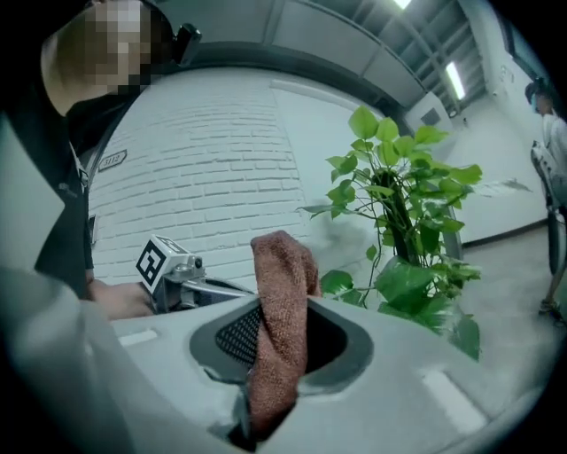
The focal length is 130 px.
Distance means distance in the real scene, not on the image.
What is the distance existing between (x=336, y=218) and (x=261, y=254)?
694 mm

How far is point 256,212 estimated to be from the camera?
0.61 meters

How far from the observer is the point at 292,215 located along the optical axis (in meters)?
0.66

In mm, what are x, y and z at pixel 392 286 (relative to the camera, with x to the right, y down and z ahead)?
(223, 125, 219)

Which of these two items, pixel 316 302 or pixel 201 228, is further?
pixel 201 228

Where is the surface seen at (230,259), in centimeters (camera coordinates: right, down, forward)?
(-22.7, 13.8, 52.8)

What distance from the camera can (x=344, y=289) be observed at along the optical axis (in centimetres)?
36.1

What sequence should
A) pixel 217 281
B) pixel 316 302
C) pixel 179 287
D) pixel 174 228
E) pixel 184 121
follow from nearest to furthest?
pixel 316 302 < pixel 179 287 < pixel 217 281 < pixel 174 228 < pixel 184 121

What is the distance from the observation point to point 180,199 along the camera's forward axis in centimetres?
52.0

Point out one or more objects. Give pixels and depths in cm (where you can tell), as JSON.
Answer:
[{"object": "plant", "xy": [399, 231], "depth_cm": 39.8}, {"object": "cloth", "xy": [279, 329]}]

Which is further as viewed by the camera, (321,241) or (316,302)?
(321,241)

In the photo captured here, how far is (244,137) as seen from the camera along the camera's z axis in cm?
70.1

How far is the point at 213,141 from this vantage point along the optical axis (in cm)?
63.9

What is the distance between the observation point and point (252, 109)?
790 millimetres

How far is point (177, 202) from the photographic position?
0.51 metres

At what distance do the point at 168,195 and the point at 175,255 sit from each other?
0.56m

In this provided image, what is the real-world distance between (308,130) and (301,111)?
10.76 inches

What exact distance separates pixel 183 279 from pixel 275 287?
0.16m
